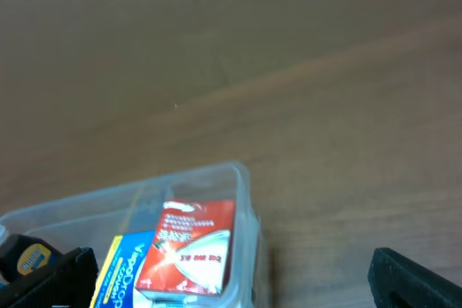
(1) Still short of the container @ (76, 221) after the jaws advance 0.3 m straight ahead? Yes or no?
Solution: no
(2) Robot: what's my move to the small red box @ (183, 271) in my own frame, on all axes (m)?
Solution: It's 0.037 m left, 0.105 m down and 0.099 m forward.
(3) what's the side-to-side gap from the fingers to the container
(in m)
Solution: Probably 0.182 m left.
